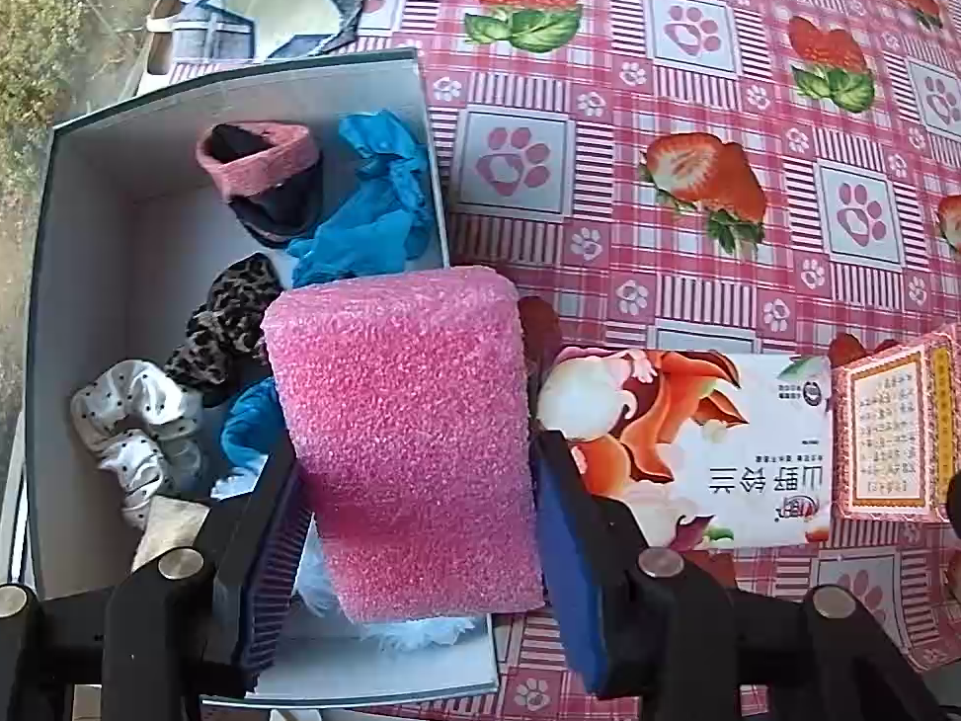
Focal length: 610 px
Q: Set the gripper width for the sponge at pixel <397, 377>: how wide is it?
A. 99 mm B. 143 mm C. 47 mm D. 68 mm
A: C
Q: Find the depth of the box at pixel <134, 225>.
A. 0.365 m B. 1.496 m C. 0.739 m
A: A
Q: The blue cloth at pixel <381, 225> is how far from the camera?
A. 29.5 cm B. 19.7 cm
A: A
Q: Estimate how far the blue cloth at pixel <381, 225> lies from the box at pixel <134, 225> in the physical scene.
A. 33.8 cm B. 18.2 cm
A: B
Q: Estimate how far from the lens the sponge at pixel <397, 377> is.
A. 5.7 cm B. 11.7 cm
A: B
